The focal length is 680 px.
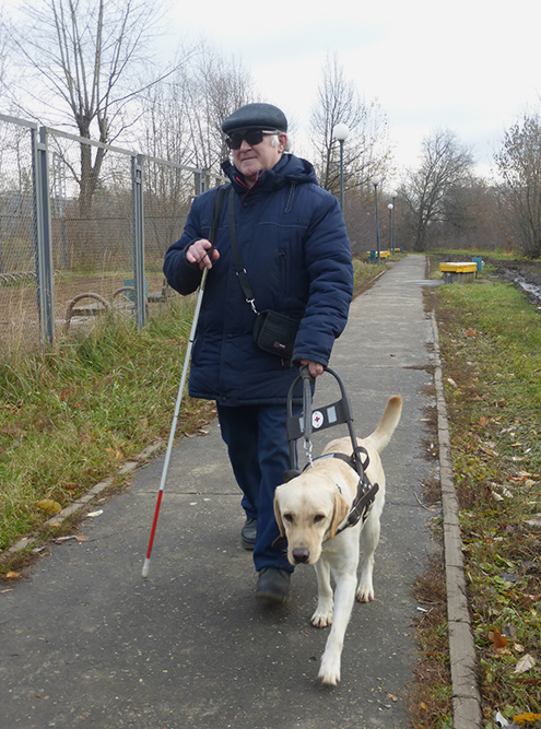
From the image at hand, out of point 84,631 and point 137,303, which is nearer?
point 84,631

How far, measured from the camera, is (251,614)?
10.7ft

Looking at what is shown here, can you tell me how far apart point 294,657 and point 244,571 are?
849mm

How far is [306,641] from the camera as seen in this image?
9.91ft

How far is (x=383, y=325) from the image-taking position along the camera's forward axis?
13047 mm

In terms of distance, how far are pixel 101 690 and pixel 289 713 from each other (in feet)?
2.48

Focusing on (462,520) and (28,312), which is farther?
(28,312)

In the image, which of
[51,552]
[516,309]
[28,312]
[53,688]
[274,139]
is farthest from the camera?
[516,309]

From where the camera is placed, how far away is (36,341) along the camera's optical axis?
23.7ft

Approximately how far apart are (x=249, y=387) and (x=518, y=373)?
590 centimetres

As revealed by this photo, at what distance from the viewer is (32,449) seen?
5.10 m

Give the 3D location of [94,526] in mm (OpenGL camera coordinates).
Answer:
(-1114, -1024, -4281)

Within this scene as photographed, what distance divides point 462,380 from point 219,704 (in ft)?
20.9

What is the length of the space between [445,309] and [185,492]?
1208 centimetres

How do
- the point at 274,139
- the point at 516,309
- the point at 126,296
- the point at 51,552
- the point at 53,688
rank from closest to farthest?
the point at 53,688 → the point at 274,139 → the point at 51,552 → the point at 126,296 → the point at 516,309

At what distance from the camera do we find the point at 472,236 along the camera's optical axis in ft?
254

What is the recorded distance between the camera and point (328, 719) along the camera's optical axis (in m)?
2.52

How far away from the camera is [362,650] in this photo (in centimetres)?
295

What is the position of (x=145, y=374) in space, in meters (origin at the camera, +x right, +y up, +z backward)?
(-1.37, -0.11, -7.43)

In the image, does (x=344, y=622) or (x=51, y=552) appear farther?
(x=51, y=552)

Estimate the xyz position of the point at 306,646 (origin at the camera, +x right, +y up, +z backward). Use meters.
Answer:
(0.16, -1.24, -2.98)

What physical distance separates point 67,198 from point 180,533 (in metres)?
5.26

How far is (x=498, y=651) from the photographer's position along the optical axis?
9.38ft
